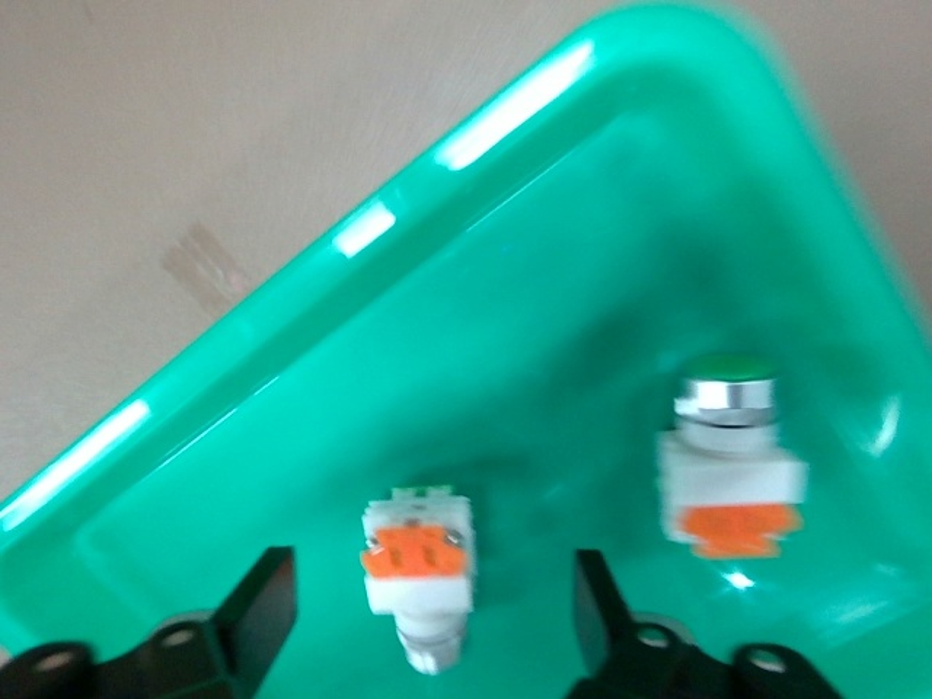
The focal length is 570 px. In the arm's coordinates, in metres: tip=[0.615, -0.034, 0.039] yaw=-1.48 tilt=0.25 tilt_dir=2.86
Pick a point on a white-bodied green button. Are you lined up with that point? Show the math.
White-bodied green button: pixel (420, 559)
Spot straight below the gripper: (448, 510)
Gap right in the image ≈ -0.008 m
Gap up in the image ≈ -0.012 m
Image right, in the arm's axes = (cos(yaw), sin(yaw)) = (cos(-1.48), sin(-1.48)) = (0.091, -0.996)
Image up, in the arm's axes = (-sin(yaw), cos(yaw)) = (0.996, 0.091)
Move = gap right · image right + gap up · image up = -0.008 · (0.091, -0.996) + (-0.012) · (0.996, 0.091) = (-0.013, 0.007) m
Goal = tip + move = (0.615, -0.034) + (-0.013, 0.007) = (0.602, -0.027) m
Length of the move = √((-0.013)² + 0.007²) = 0.015 m
Lined up (within 0.02 m)? 0.015 < 0.02, so yes
